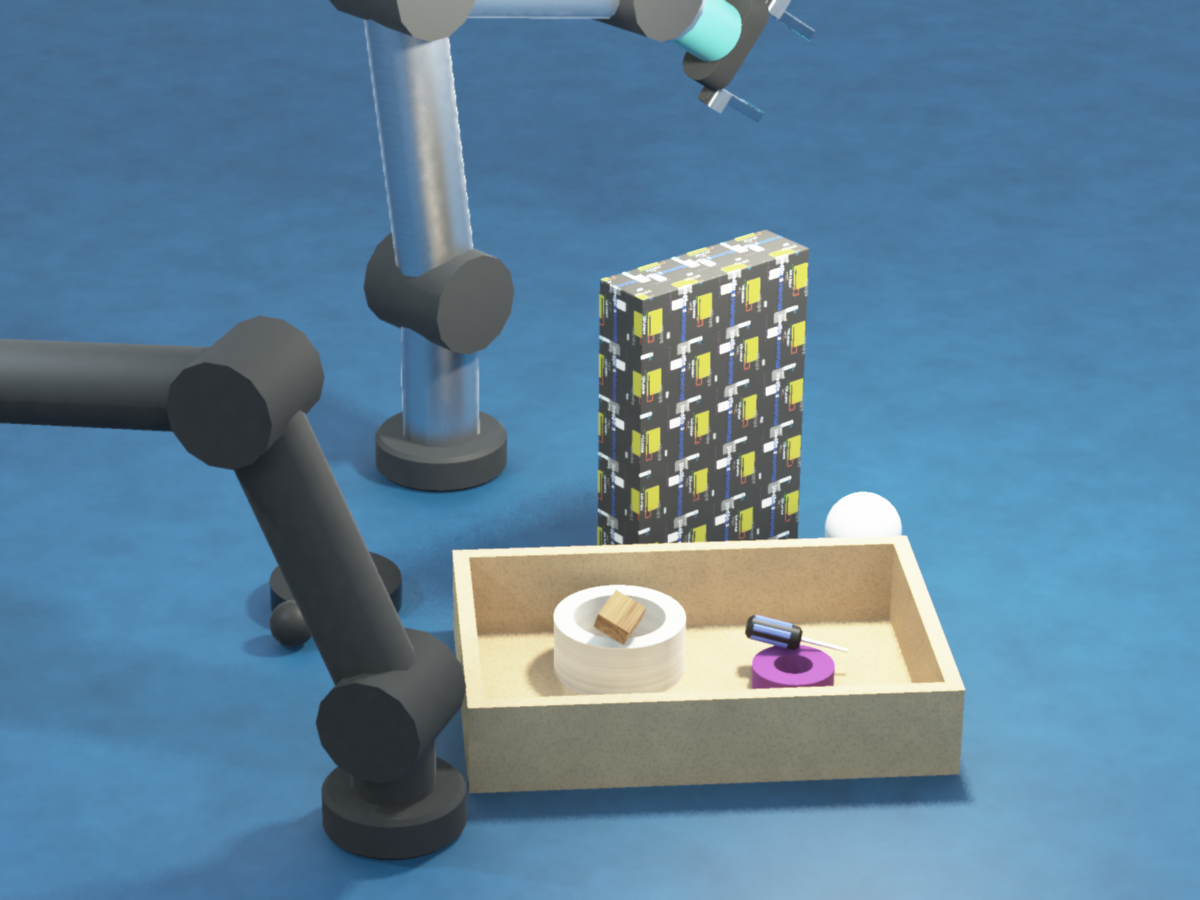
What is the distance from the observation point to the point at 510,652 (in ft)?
8.597

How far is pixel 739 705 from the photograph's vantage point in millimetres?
2414

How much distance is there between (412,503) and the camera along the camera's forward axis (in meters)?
2.875

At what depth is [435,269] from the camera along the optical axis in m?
2.819

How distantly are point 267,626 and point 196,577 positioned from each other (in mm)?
112

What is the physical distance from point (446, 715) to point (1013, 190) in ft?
4.861

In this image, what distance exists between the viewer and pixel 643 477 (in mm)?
2657

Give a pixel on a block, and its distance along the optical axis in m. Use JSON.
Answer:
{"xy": [619, 617], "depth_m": 2.523}

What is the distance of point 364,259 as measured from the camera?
3405 millimetres

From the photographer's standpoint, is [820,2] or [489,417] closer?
[489,417]

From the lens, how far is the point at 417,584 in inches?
107.62

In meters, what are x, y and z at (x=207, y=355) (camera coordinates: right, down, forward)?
(-0.277, -0.067, 2.239)

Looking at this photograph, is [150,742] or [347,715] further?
[150,742]

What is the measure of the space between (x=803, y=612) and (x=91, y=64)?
1667 mm

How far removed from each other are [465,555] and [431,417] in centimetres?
29.6

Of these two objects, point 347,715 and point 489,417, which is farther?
point 489,417

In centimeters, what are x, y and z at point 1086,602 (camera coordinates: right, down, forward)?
(41.6, 13.0, 271.4)

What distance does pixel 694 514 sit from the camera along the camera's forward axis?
8.900 feet
